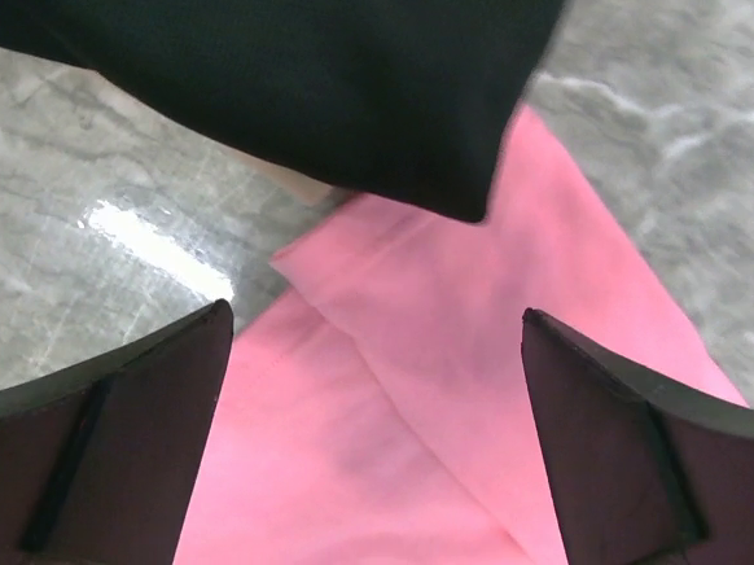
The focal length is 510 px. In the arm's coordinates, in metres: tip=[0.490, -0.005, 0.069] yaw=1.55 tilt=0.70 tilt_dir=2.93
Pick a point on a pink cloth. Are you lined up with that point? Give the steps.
Pink cloth: pixel (373, 436)
Going straight down, the gripper lands at: (360, 276)
Error right in the image ~ 0.005 m
Error up in the image ~ -0.072 m
Image right, in the arm's axes = (cos(yaw), sin(yaw)) = (cos(1.55), sin(1.55)) = (0.021, 1.000)
Image up, in the arm's axes = (-sin(yaw), cos(yaw)) = (-1.000, 0.021)
Move = error right * image right + error up * image up = 0.005 * (0.021, 1.000) + (-0.072) * (-1.000, 0.021) = (0.072, 0.003) m
Target = tip + move = (0.490, -0.005) + (0.072, 0.003) = (0.562, -0.002) m
Distance to move = sqrt(0.072**2 + 0.003**2) = 0.072 m
Lined up (within 0.02 m)? 0.072 >= 0.02, so no
